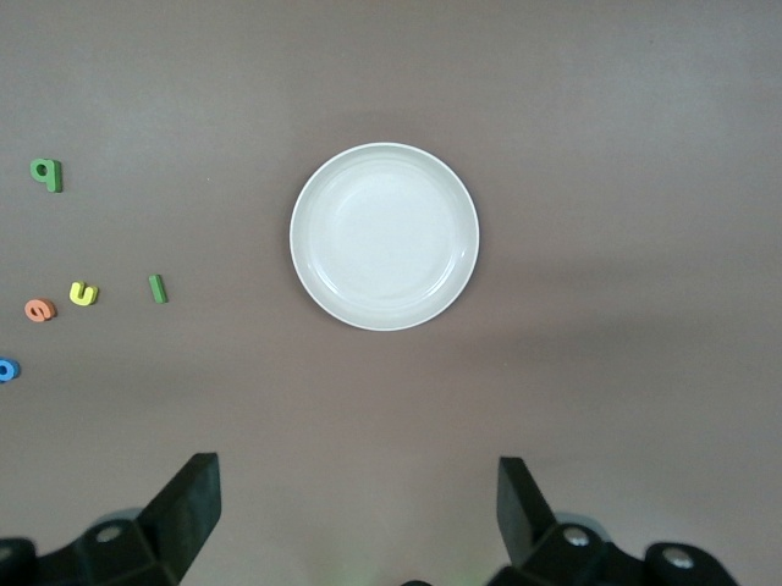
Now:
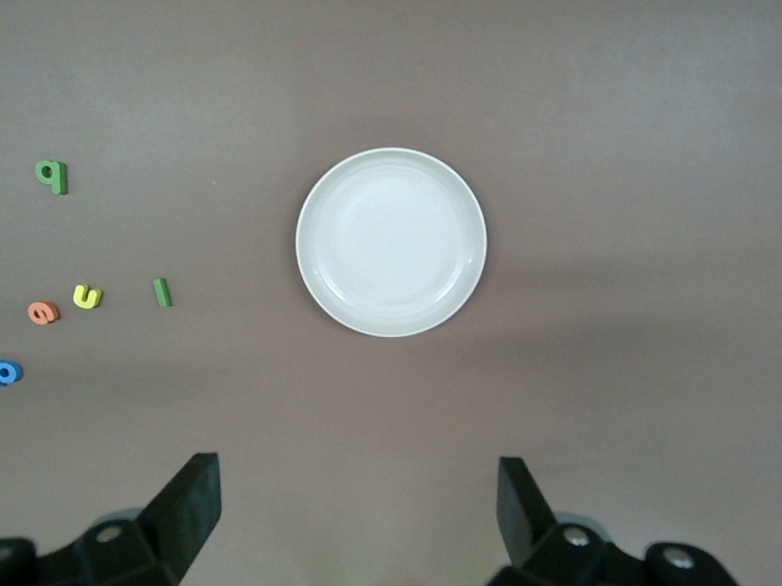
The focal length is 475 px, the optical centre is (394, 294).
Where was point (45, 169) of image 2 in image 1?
[40, 167]
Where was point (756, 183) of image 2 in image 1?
[746, 175]
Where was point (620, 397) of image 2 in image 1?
[613, 388]
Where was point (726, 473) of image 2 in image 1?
[719, 462]
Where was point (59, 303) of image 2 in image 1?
[55, 300]
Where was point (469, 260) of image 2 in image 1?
[462, 254]
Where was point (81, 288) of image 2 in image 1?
[77, 285]
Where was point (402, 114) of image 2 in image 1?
[394, 109]
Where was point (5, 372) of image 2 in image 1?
[3, 370]
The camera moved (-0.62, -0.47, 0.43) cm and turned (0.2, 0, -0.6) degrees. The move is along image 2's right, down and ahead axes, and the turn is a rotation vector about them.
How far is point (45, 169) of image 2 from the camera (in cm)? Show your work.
Match in image 1: (40, 167)
Lens distortion: small
Without the rotation = (40, 167) rotated by (-0.2, 0, 0.6) degrees = (42, 165)
Disparity in y = 165 - 169 = -4 px, too small to triangulate
Estimated depth ≈ 48.3 cm
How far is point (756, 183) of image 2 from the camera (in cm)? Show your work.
Match in image 1: (746, 175)
Lens distortion: small
Without the rotation = (746, 175) rotated by (-0.2, 0, 0.6) degrees = (747, 180)
Disparity in x = 747 - 756 = -9 px, too small to triangulate
Estimated depth ≈ 51.4 cm
